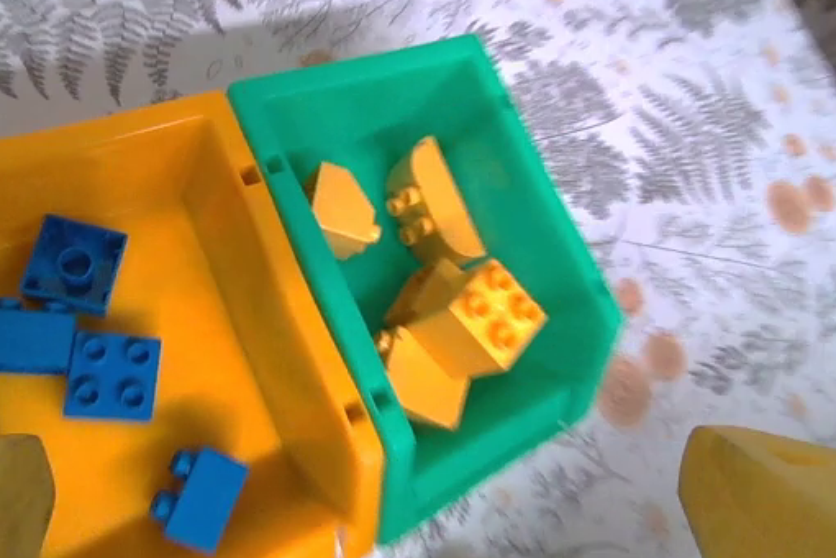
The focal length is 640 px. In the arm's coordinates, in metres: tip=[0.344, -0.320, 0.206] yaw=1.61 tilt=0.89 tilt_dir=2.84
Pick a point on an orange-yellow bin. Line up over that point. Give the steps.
Orange-yellow bin: pixel (217, 258)
Going straight down, the gripper lands at: (201, 468)
Offset right in the picture: about 0.002 m
Offset up in the picture: about 0.083 m
Picture right, in the arm's axes = (cos(yaw), sin(yaw)) = (cos(1.61), sin(1.61)) = (-0.039, 0.999)
Picture up, in the arm's axes = (-sin(yaw), cos(yaw)) = (-0.999, -0.039)
Move = offset right * picture right + offset up * picture up = 0.002 * (-0.039, 0.999) + 0.083 * (-0.999, -0.039) = (-0.083, -0.001) m
Goal = tip + move = (0.344, -0.320) + (-0.083, -0.001) = (0.261, -0.321) m
Length of the move = sqrt((-0.083)^2 + (-0.001)^2) = 0.083 m
Lined up before moving (within 0.02 m)? 0.083 >= 0.02, so no
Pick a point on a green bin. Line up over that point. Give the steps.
Green bin: pixel (545, 225)
Going straight down, the gripper lands at: (201, 468)
Offset right in the picture: about 0.132 m
Offset up in the picture: about 0.095 m
Picture right, in the arm's axes = (cos(yaw), sin(yaw)) = (cos(1.61), sin(1.61)) = (-0.039, 0.999)
Picture up, in the arm's axes = (-sin(yaw), cos(yaw)) = (-0.999, -0.039)
Move = offset right * picture right + offset up * picture up = 0.132 * (-0.039, 0.999) + 0.095 * (-0.999, -0.039) = (-0.100, 0.128) m
Goal = tip + move = (0.344, -0.320) + (-0.100, 0.128) = (0.244, -0.192) m
Length of the move = sqrt((-0.100)^2 + 0.128^2) = 0.162 m
Lined up before moving (within 0.02 m)? 0.162 >= 0.02, so no
